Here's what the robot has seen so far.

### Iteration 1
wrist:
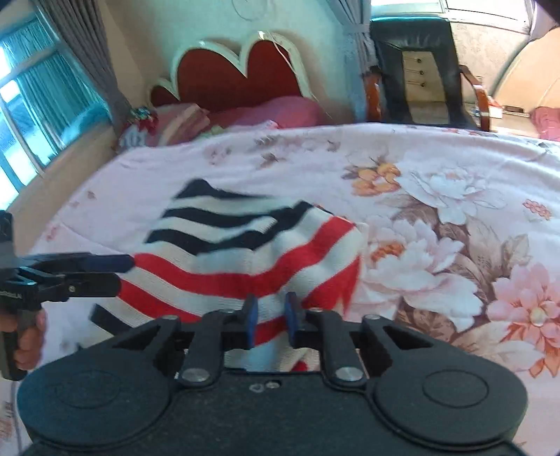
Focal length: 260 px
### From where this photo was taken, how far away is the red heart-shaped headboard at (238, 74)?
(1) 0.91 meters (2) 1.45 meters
(2)

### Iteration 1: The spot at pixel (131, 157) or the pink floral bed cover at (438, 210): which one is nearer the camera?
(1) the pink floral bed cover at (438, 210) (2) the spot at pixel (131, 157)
(1)


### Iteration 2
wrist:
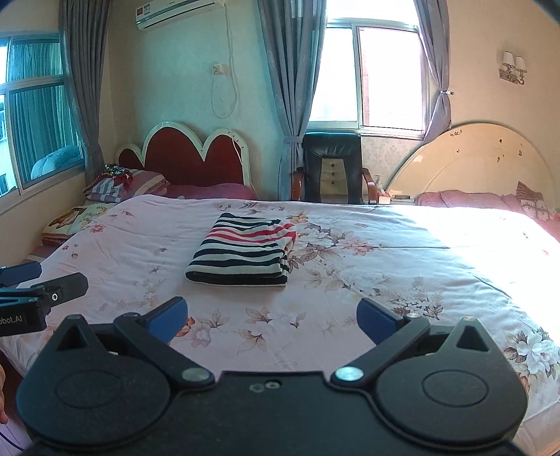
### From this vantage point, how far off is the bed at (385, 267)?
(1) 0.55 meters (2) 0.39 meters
(1)

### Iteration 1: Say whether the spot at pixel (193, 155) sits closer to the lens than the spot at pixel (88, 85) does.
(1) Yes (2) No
(1)

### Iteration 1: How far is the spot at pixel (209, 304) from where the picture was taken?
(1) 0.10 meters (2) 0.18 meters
(2)

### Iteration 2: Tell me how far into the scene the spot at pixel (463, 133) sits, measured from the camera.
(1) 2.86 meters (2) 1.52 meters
(2)

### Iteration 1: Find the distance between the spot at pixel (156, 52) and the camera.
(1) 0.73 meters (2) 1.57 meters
(2)

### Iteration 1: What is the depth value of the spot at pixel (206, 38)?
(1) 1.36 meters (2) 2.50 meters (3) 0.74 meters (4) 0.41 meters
(1)

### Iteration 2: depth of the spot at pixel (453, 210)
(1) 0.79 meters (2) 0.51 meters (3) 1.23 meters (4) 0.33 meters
(1)

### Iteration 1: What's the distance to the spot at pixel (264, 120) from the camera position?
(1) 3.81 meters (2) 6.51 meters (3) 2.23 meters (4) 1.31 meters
(4)

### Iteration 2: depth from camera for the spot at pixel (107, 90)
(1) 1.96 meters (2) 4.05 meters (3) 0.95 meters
(1)

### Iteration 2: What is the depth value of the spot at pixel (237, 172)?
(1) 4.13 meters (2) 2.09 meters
(2)

